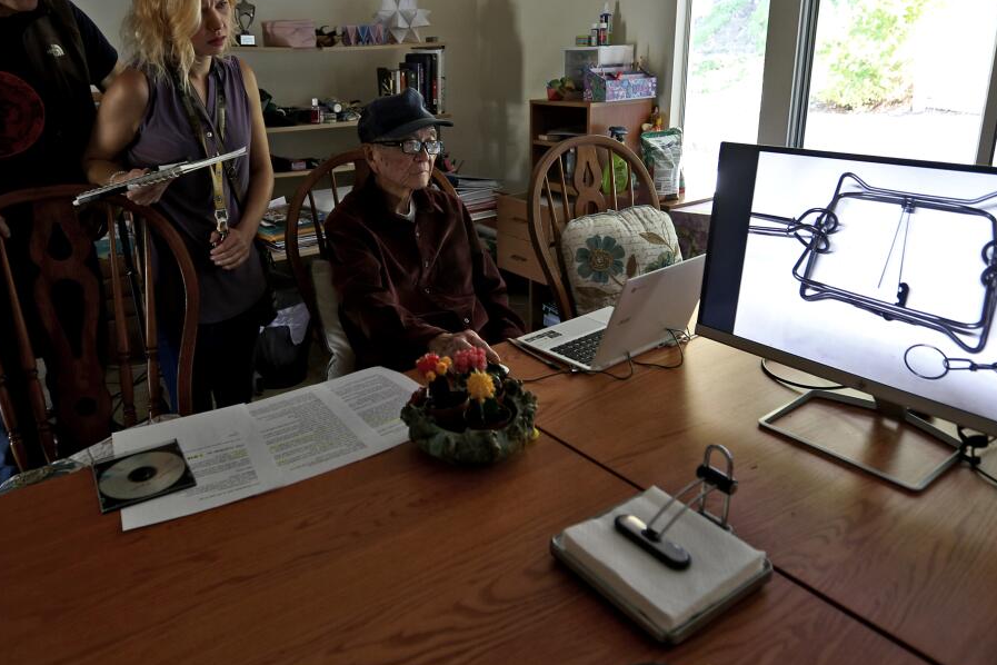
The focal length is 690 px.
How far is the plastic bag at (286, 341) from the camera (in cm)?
172.4
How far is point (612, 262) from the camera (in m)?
1.718
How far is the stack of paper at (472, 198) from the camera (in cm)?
348.2
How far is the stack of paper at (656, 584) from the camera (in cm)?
74.9
